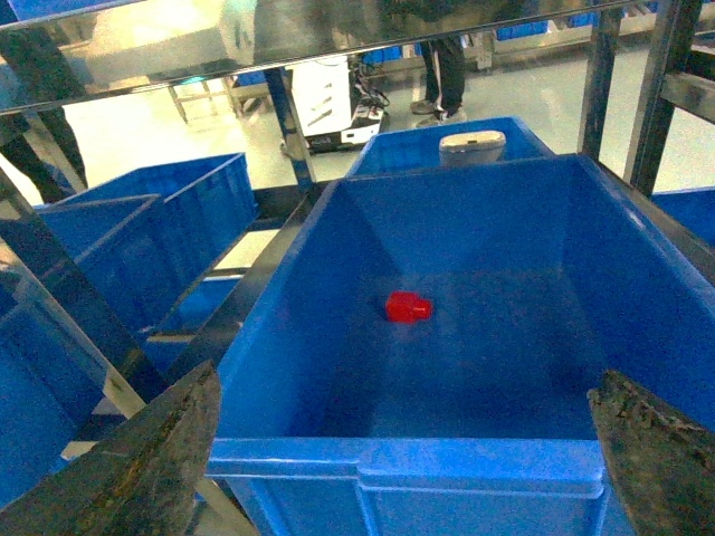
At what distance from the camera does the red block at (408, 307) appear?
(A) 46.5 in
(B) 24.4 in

B

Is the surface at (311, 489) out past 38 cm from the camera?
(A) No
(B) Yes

A

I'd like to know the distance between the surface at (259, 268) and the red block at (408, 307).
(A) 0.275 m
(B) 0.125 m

A

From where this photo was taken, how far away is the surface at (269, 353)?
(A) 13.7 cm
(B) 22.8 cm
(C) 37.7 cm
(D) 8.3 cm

C

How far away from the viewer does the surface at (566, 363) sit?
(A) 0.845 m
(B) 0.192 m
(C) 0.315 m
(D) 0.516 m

D

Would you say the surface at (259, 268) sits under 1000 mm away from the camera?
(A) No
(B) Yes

B

